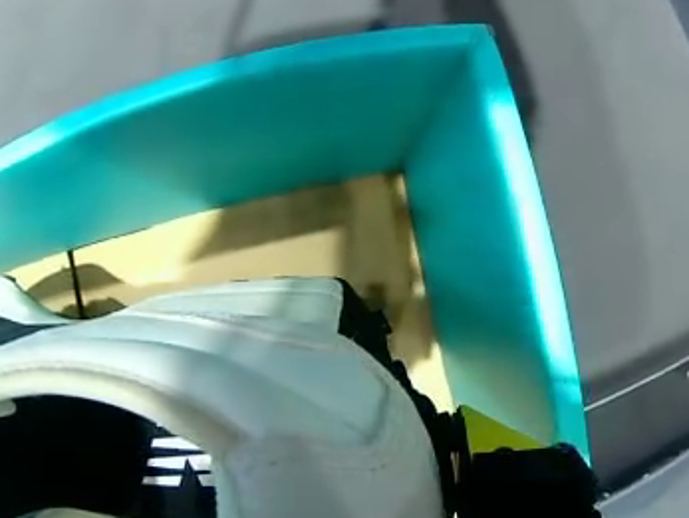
What's the extra depth of the point at 668,320 beyond the point at 267,147 (cm)? Spell it out.
Answer: eight centimetres
distance from camera to the point at 419,129 (cm)? Spell it out.
Answer: sixteen centimetres
Find the distance between the point at 419,129 and the point at 338,80. Answer in cm. Spell it out.
Answer: six centimetres
Depth estimate for the point at 562,46, please. Answer in cm. Spell it out.
Answer: twenty-four centimetres
Verify: the point at 620,314 has smaller depth from the camera than the point at 531,272.
Answer: no
distance camera the point at 338,80
Answer in cm. Spell it out.
Answer: eleven centimetres
What's the as-the-crow-flies distance from the point at 668,320 to the point at 620,314 (cm)? Spell it out.
Answer: five centimetres
What is the distance between the point at 267,147 and the point at 562,46, measured point to point (cm)? Spell it out.
Answer: twenty-two centimetres
